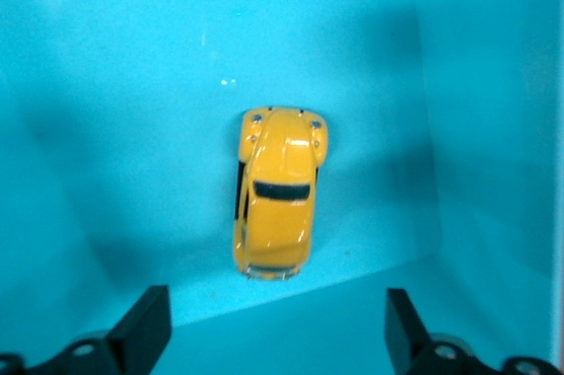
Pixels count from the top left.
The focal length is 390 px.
Advance the TCP 3 cm along its approach direction: would it remain short of the turquoise bin seen at 136,28?
Answer: Yes
Across and up/down, how far is the turquoise bin seen at 136,28 from where the TCP is pointing?
Answer: Move 7.8 cm to the left and 12.1 cm up to align with the turquoise bin seen at 136,28.
Am I, at my fingertips, closer than 20 cm to the yellow beetle car seen at 282,144?
Answer: Yes
